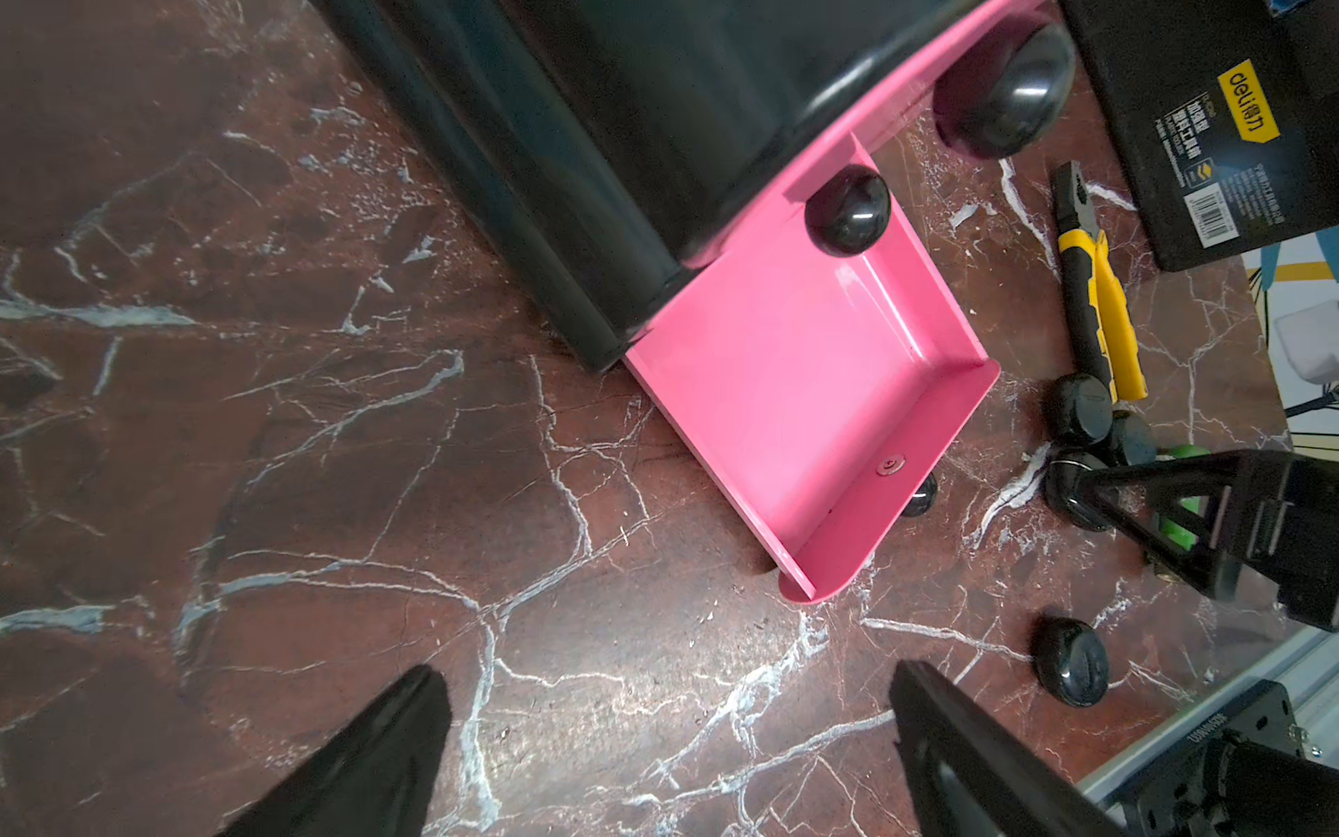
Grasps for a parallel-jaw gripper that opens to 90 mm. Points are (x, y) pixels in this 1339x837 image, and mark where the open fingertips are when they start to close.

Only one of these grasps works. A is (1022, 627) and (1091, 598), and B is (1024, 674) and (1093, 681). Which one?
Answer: B

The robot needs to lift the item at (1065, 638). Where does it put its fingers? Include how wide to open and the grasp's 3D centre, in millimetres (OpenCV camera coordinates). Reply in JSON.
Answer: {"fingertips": [[1056, 719], [1066, 600]], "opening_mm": 70, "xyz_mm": [257, 148, 306]}

